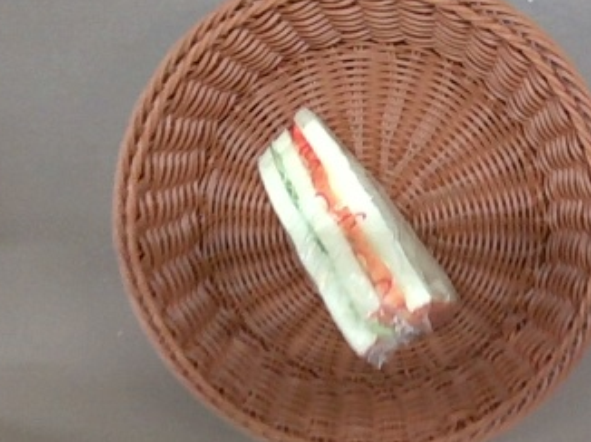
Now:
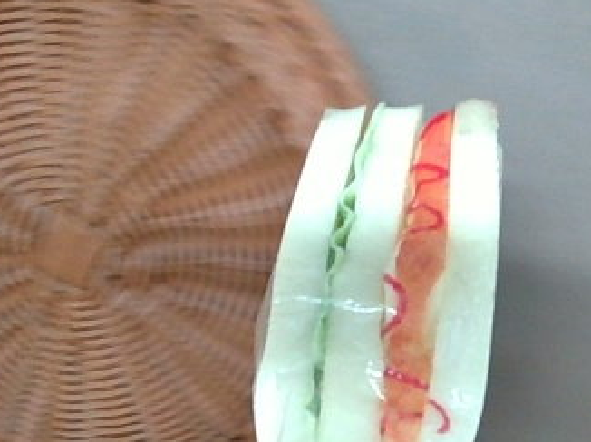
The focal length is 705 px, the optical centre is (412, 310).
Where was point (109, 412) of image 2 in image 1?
hidden
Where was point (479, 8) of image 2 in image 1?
out of view
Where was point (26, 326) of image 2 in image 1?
hidden
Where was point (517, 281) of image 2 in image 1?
out of view
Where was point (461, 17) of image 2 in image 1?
out of view
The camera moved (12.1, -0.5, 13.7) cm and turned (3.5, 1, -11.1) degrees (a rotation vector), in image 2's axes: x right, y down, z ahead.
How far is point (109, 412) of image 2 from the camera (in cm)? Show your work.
Same point in image 1: hidden, so can't triangulate
Depth by eye ≈ 32.7 cm
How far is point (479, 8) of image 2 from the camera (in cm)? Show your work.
Same point in image 1: out of view, so can't triangulate
Depth by eye ≈ 29.4 cm
